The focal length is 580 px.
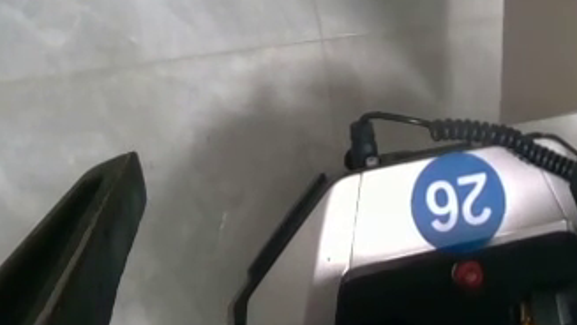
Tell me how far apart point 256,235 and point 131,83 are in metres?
0.26

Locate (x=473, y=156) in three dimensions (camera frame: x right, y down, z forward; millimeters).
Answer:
(181, -6, 556)

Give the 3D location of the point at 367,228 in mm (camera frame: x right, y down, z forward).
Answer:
(75, 63, 540)

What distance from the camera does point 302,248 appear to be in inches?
21.17

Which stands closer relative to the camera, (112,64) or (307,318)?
(307,318)

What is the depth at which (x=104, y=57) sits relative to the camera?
2.498 feet

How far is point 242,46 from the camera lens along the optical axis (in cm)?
78.8

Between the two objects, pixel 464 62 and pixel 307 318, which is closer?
pixel 307 318

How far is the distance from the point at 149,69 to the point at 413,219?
1.359ft

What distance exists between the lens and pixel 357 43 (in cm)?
81.3

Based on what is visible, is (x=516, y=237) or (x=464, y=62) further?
(x=464, y=62)

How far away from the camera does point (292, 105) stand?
79.8 centimetres

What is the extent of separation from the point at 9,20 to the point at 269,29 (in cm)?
32.5

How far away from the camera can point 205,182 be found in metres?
0.78

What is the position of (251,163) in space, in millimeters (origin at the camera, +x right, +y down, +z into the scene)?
(-51, 2, 787)

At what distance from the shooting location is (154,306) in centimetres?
76.5

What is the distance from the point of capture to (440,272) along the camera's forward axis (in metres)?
0.55

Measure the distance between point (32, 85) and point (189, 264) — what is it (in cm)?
30.1

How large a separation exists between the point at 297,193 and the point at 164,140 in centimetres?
19.0

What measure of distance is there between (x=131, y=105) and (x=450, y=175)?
42.8 centimetres

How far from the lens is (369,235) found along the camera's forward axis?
0.54 meters
